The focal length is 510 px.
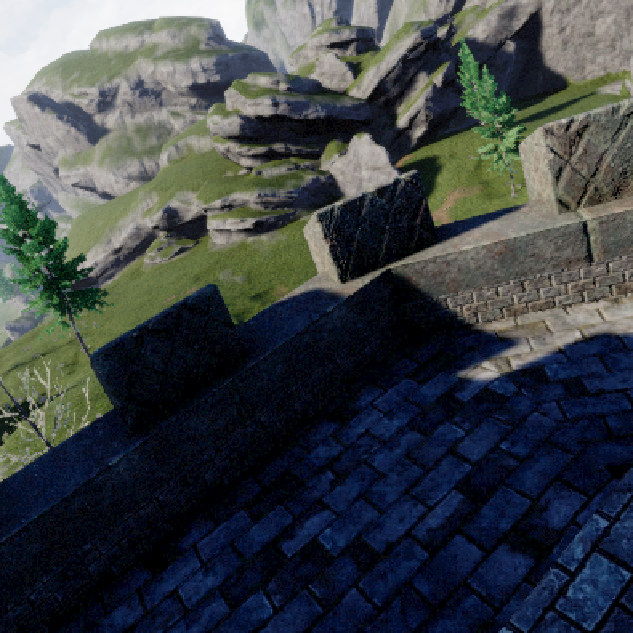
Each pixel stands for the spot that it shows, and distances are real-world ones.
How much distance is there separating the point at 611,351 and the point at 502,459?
1732mm

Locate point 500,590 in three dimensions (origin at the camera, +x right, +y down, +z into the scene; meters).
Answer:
(1.23, 1.83, 3.90)

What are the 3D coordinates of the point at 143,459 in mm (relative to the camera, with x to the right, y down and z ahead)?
(-1634, 1297, 4866)

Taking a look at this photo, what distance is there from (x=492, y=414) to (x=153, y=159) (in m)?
77.6

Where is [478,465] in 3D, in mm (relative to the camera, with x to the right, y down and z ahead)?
(1390, 1260, 4839)

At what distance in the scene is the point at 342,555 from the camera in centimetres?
451

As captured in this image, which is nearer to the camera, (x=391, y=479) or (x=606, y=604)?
(x=606, y=604)

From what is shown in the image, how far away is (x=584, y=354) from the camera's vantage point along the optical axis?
18.3 feet

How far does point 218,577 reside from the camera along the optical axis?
4.65 meters

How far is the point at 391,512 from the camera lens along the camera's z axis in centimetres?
469

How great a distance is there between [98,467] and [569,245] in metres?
5.38

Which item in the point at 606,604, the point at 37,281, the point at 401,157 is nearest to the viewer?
the point at 606,604

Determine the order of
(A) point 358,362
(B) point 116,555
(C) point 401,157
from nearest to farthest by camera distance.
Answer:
(B) point 116,555 → (A) point 358,362 → (C) point 401,157

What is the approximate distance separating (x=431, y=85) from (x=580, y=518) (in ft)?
196

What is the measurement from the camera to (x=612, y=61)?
56.4m

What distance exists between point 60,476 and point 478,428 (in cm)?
393

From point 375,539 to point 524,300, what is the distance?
3.35 m

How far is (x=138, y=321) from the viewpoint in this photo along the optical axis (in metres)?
44.9

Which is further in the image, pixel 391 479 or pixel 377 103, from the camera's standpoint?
pixel 377 103

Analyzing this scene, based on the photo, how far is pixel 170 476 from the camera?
508cm

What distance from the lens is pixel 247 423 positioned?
5.52m

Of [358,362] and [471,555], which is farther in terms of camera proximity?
[358,362]

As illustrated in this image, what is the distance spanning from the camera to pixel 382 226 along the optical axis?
6.15m
